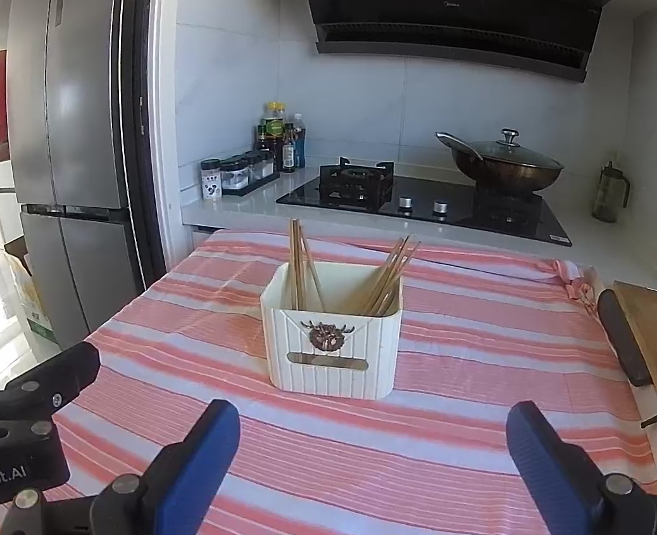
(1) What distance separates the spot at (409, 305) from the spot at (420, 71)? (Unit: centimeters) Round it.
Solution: Approximately 91 cm.
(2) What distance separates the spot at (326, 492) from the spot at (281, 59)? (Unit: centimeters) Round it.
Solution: Approximately 140 cm.
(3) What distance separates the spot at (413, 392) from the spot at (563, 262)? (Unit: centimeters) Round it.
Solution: Approximately 46 cm.
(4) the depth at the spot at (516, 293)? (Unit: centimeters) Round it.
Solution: Approximately 68 cm.
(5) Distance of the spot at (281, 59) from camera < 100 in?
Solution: Yep.
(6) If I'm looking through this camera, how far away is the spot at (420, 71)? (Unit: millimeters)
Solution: Approximately 1175 mm.
